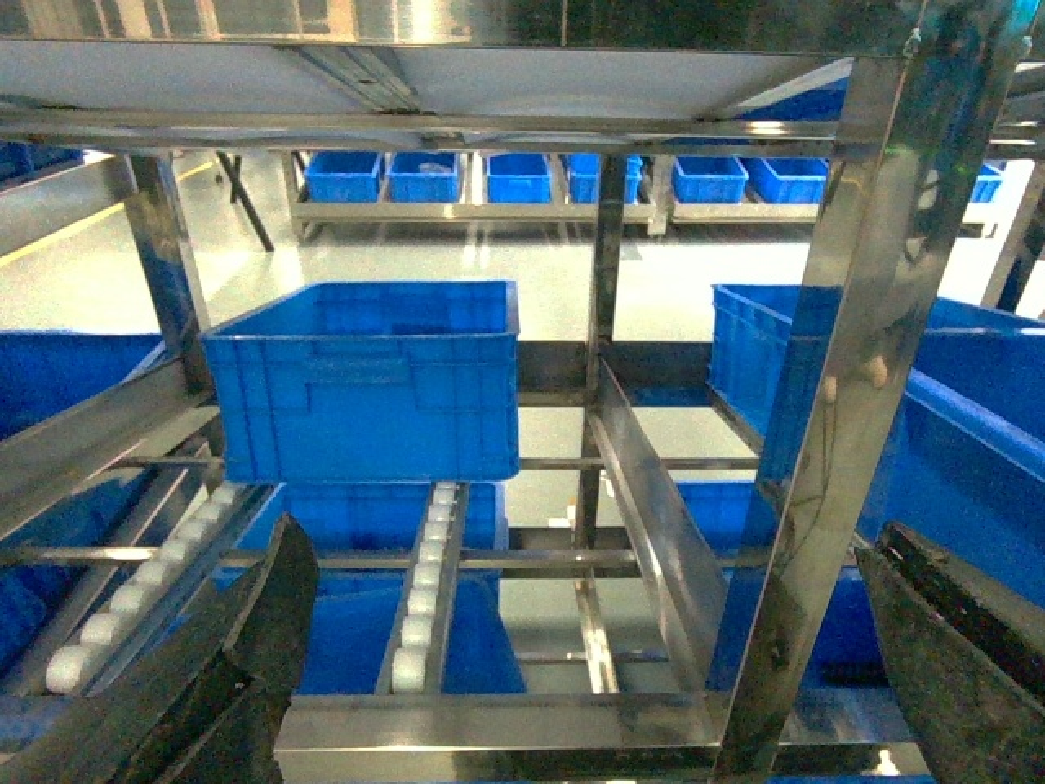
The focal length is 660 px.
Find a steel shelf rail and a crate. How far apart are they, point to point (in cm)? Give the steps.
Steel shelf rail: at (934, 61), depth: about 21.6 cm
Crate: at (350, 383), depth: about 66.3 cm
Offset in the image plane: about 33.1 cm
Depth offset = 66.3 - 21.6 = 44.7 cm
Straight-line distance = sqrt(offset in the image plane^2 + depth offset^2) = sqrt(33.1^2 + 44.7^2) = 55.6 cm
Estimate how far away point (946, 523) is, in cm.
48.6
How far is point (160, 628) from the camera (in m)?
0.535
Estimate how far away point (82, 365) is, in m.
1.142
